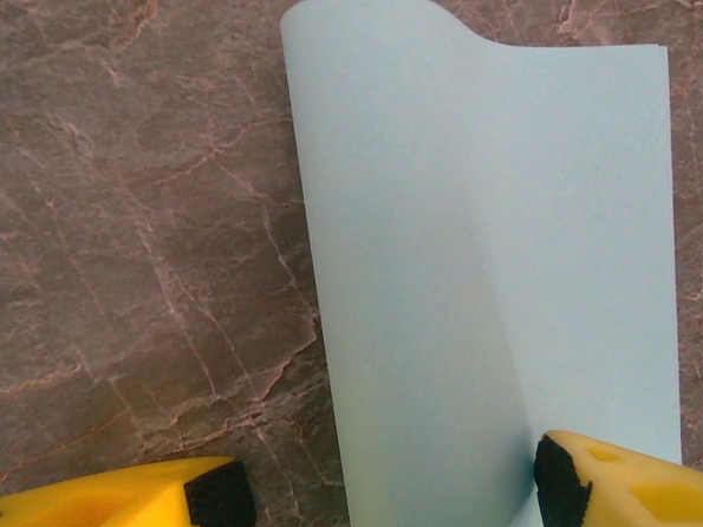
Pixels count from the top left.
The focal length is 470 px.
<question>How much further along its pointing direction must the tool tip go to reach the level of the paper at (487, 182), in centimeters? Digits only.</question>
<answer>2.6</answer>
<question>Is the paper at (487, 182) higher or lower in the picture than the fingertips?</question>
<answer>higher</answer>
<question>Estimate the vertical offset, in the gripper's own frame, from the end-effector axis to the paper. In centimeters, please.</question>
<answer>5.0 up</answer>
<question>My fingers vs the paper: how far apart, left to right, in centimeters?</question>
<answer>2.2 right</answer>
